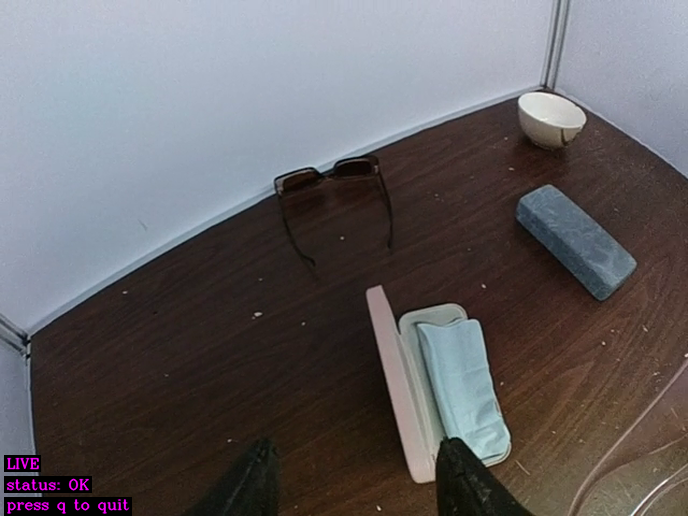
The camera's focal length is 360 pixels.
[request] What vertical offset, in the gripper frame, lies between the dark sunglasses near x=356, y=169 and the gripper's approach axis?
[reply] Up 1.1 centimeters
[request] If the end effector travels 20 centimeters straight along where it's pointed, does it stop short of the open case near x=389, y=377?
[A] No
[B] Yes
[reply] A
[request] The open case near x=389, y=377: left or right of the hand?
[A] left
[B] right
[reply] B
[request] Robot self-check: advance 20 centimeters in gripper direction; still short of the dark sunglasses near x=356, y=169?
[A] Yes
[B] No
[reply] A
